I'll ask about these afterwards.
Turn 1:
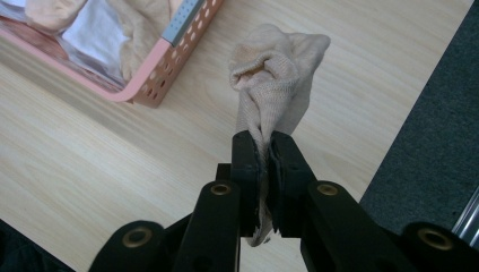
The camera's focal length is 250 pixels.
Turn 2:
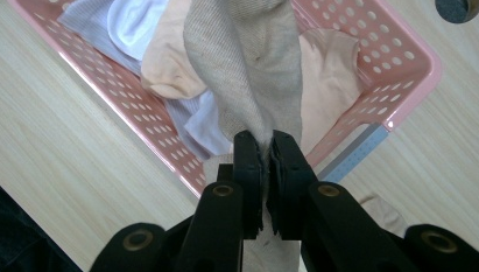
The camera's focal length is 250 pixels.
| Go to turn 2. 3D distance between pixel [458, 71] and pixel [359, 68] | 11.0 centimeters. |
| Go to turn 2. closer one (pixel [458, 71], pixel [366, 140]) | Pixel [366, 140]. |
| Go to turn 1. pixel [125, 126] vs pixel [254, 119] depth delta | 16.6 centimeters. |
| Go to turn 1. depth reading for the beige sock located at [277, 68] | 12.1 centimeters. |
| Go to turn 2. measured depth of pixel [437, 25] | 27.2 centimeters. |
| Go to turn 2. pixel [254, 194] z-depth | 7.7 centimeters. |
